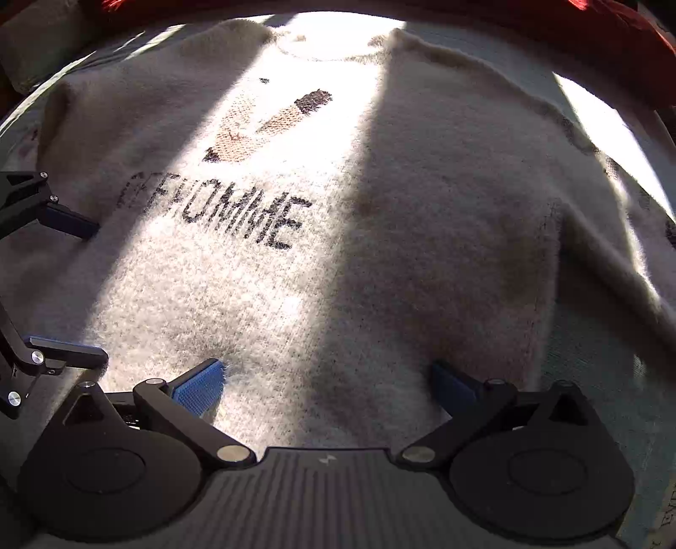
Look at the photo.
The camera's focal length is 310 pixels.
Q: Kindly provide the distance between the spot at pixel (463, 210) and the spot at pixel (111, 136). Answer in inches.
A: about 12.0 inches
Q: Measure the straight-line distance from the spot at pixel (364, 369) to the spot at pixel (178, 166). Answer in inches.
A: about 7.3 inches
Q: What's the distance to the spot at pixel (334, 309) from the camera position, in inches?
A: about 5.7 inches
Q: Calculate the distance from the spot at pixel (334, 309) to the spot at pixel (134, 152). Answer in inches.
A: about 8.4 inches
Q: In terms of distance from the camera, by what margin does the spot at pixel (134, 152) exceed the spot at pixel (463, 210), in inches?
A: about 1.9 inches
